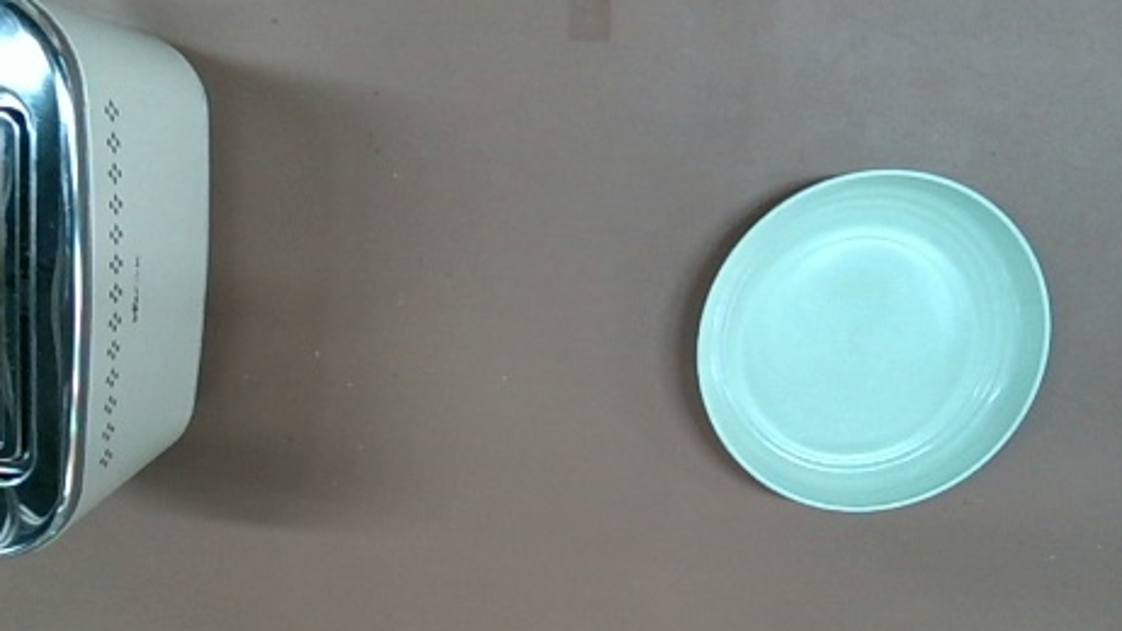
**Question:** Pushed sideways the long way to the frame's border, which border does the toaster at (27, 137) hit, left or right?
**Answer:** right

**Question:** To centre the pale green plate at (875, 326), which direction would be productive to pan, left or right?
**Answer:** right

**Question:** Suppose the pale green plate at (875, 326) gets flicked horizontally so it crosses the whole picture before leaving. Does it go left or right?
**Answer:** left

